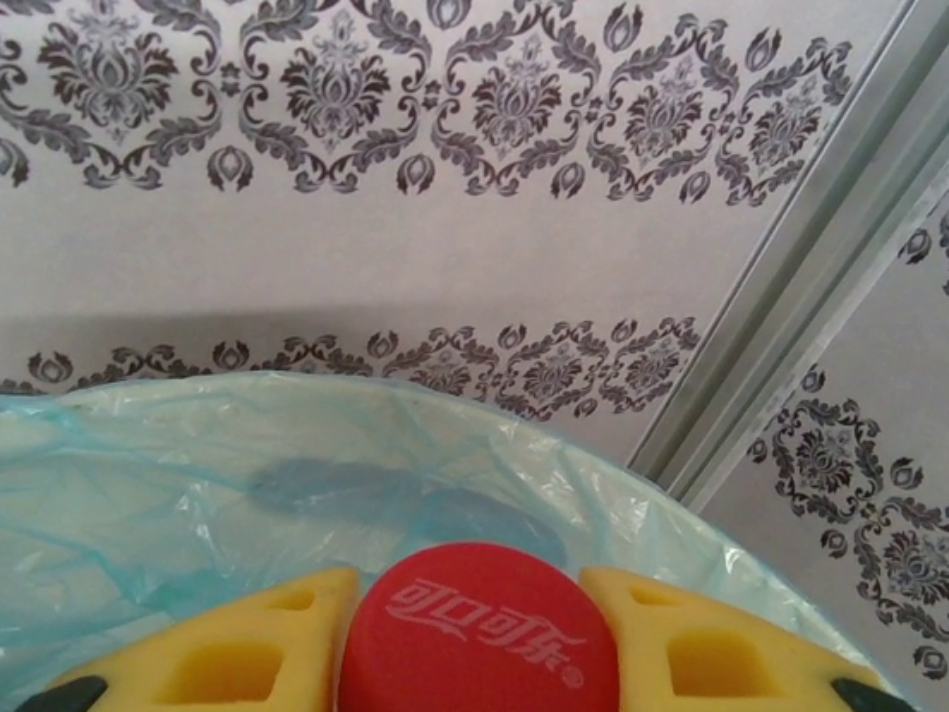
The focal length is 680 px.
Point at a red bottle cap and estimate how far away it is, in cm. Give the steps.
Position in the image: (476, 627)
Edges: (345, 648), (615, 648)
Apparent span = 615 - 345 = 270 px
Physical span ≈ 3.0 cm
Distance = focal length · physical span / apparent span = 680 · 3.0 / 270 = 7.6 cm
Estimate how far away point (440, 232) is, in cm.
24.8
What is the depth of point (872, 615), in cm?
31.1
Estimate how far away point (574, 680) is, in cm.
7.0
